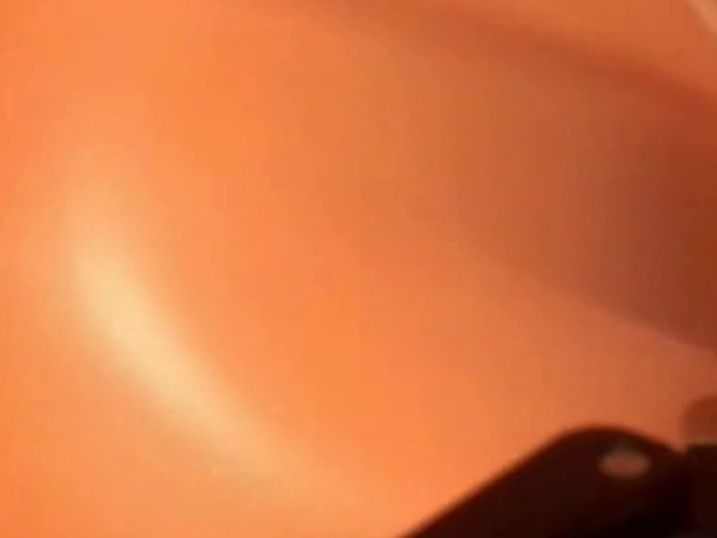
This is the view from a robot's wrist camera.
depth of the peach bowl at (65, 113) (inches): 8
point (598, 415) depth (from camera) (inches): 8
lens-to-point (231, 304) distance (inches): 9
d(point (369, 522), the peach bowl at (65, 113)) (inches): 3
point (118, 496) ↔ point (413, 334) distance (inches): 2
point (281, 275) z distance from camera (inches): 9
